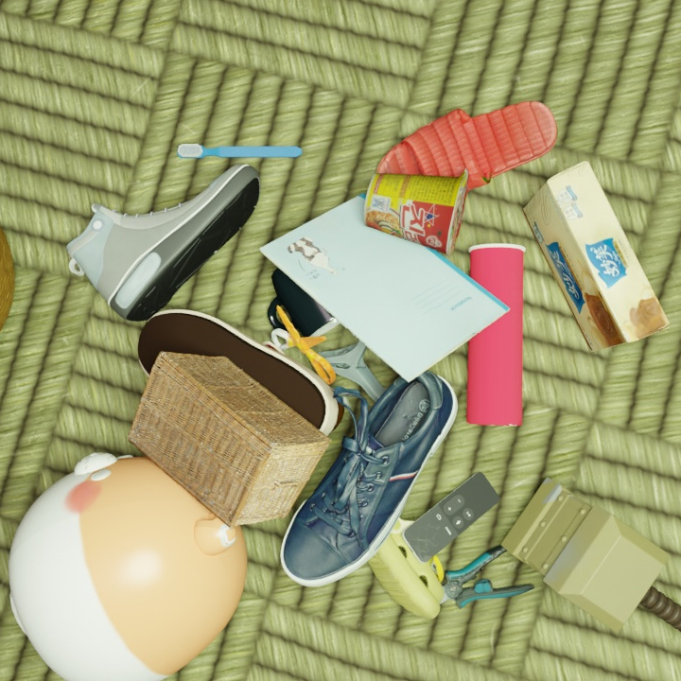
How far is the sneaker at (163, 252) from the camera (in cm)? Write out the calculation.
Edge pixels: (248, 164), (109, 307)
Actual span across the line of sight ≈ 25.8 cm
Span in the image = √((248 - 109)² + (307 - 164)²) = 199 px
Focal length ≈ 870 px
Depth = focal length × actual span / span in the image = 870 × 25.8 / 199 = 112.8 cm
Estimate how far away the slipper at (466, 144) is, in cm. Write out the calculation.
Edge pixels: (402, 174), (543, 103)
Actual span across the line of sight ≈ 20.0 cm
Span in the image = √((543 - 402)² + (174 - 103)²) = 158 px
Depth = focal length × actual span / span in the image = 870 × 20.0 / 158 = 110.1 cm
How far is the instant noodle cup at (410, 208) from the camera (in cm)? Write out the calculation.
Edge pixels: (364, 211), (463, 211)
Actual span across the line of sight ≈ 12.0 cm
Span in the image = 463 - 364 = 99 px
Depth = focal length × actual span / span in the image = 870 × 12.0 / 99 = 105.5 cm
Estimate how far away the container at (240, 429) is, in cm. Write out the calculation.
Edge pixels: (149, 373), (301, 492)
Actual span across the line of sight ≈ 21.4 cm
Span in the image = √((301 - 149)² + (492 - 373)²) = 193 px
Depth = focal length × actual span / span in the image = 870 × 21.4 / 193 = 96.5 cm
